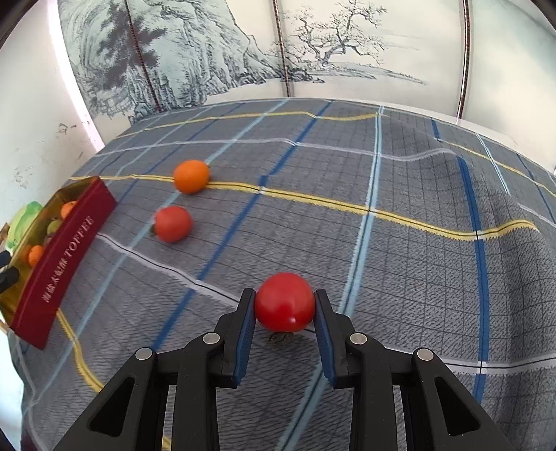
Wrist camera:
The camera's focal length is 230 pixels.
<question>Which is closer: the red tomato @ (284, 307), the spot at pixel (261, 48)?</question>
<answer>I'd say the red tomato @ (284, 307).</answer>
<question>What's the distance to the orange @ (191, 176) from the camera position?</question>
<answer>Roughly 8.6 inches from the viewpoint.</answer>
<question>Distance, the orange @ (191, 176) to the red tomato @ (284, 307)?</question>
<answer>Best guess: 6.9 inches.</answer>
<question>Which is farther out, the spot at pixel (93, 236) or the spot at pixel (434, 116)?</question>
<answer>I think the spot at pixel (434, 116).</answer>
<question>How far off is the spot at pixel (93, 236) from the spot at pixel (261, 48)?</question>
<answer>They're about 23.9 inches apart.</answer>
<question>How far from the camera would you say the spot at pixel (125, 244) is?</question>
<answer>7.8 inches.</answer>
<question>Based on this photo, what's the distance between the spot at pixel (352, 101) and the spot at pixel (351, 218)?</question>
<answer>That's roughly 13.7 inches.</answer>
